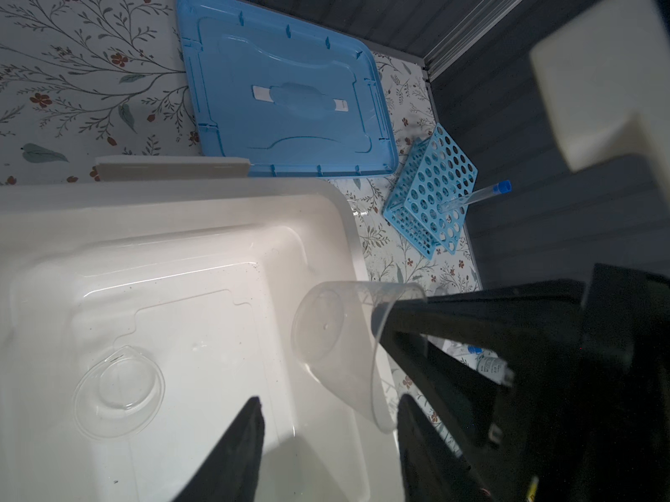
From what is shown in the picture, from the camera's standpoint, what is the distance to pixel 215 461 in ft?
0.217

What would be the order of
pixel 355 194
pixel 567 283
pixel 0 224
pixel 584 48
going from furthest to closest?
pixel 355 194 → pixel 0 224 → pixel 567 283 → pixel 584 48

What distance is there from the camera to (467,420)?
0.357ft

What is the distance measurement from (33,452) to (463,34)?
852 mm

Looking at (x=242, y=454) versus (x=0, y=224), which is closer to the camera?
(x=242, y=454)

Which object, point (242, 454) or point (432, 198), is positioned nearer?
point (242, 454)

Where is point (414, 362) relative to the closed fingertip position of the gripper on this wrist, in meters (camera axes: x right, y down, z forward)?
(0.038, -0.005, 0.032)

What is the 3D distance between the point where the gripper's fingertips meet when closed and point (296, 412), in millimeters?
288

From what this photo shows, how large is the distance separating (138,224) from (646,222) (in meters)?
0.666

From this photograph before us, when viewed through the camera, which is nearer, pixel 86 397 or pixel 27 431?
pixel 27 431

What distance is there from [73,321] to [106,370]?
0.052 m

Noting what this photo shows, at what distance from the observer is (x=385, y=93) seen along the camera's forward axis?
0.556 meters

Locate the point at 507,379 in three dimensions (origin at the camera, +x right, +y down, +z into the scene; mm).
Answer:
(54, 37, 89)

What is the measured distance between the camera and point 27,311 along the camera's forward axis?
18.2 centimetres

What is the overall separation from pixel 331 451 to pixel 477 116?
669mm

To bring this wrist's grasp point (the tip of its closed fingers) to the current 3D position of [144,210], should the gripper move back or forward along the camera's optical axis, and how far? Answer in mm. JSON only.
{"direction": "forward", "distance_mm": 69}

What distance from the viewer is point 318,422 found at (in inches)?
12.15

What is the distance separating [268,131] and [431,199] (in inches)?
11.14

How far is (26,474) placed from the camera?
0.154 meters

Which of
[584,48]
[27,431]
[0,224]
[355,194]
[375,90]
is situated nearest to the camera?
[584,48]

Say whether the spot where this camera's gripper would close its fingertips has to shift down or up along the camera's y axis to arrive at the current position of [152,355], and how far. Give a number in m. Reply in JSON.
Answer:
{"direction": "down", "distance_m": 0.048}

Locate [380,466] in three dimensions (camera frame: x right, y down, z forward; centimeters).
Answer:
(3.8, 16.7, 23.5)

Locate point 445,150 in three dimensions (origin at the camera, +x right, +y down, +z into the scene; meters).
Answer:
(0.204, -0.173, 0.525)

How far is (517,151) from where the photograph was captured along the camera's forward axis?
580 mm

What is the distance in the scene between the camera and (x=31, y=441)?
16.3 centimetres

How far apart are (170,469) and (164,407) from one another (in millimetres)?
55

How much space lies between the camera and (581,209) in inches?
20.00
